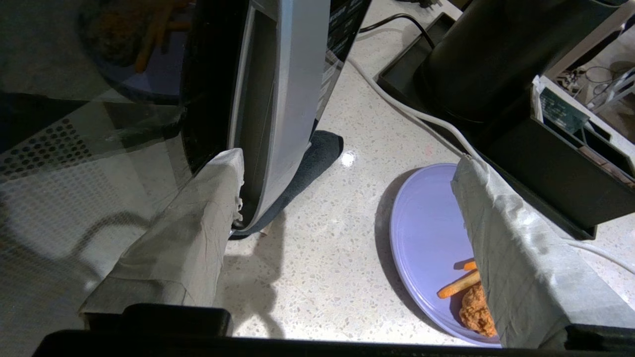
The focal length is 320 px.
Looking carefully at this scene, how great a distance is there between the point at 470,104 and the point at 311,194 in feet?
0.769

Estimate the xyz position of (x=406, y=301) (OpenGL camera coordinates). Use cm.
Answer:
(8.3, -11.7, -30.3)

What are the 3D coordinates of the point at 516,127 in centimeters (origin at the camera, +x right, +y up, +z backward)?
(23.1, 6.1, -37.2)

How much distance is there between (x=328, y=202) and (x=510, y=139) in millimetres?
240

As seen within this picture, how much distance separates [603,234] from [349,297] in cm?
38.7

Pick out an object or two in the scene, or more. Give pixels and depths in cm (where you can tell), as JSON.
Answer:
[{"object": "curved silver handle", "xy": [283, 99]}, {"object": "black appliance", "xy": [486, 55], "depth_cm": 35.1}, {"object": "white cable", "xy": [412, 112]}]

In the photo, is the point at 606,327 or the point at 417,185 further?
the point at 417,185

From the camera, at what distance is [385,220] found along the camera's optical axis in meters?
0.336

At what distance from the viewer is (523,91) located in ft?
1.218

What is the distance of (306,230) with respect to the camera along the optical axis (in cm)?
31.1

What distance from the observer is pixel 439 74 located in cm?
40.8

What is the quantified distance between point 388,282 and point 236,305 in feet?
0.466

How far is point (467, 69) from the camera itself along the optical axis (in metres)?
0.373

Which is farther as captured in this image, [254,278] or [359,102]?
[359,102]

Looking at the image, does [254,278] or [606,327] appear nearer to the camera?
[606,327]

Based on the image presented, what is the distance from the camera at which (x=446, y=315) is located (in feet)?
0.991

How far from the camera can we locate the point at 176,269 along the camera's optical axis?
7.2 centimetres

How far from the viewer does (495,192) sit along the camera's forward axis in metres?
0.100
